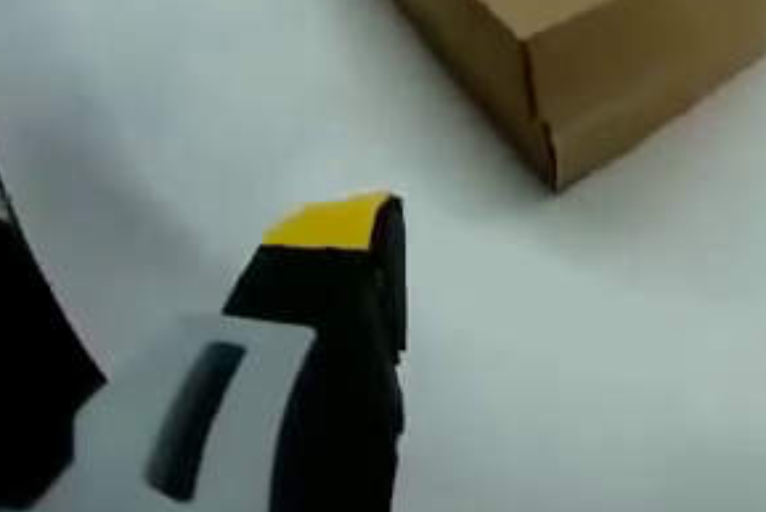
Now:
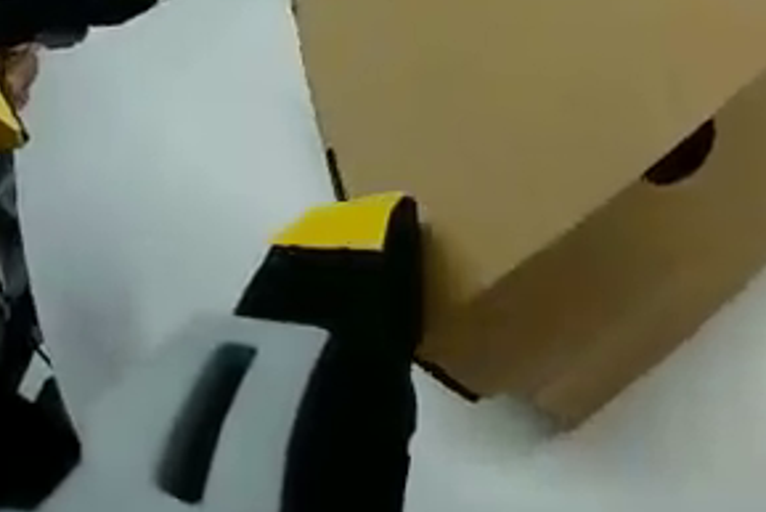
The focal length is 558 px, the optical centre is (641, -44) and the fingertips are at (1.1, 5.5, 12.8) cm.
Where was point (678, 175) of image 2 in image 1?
out of view
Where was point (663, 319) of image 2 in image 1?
[636, 115]
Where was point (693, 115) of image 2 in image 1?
out of view
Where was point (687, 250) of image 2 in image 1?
[668, 52]
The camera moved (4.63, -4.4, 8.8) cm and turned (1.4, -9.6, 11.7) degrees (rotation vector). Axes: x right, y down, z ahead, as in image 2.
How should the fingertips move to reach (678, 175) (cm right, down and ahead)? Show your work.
Same point in image 1: out of view, so can't triangulate
Depth ≈ 12.9 cm
Right of the camera ≈ 0.9 cm
Down from the camera ≈ 5.4 cm
Offset = (right, down, depth) − fingertips = (0.9, 5.4, 12.9) − (1.1, 5.5, 12.8) = (-0.2, -0.1, 0.1) cm
Would the fingertips close on that exact spot? yes
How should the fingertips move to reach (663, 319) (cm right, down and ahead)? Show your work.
Same point in image 1: (636, 115)
Lens distortion: too large to triangulate
Depth ≈ 14.4 cm
Right of the camera ≈ 0.7 cm
Down from the camera ≈ 11.1 cm
Offset = (right, down, depth) − fingertips = (0.7, 11.1, 14.4) − (1.1, 5.5, 12.8) = (-0.4, 5.6, 1.6) cm
Would the fingertips close on that exact spot? no
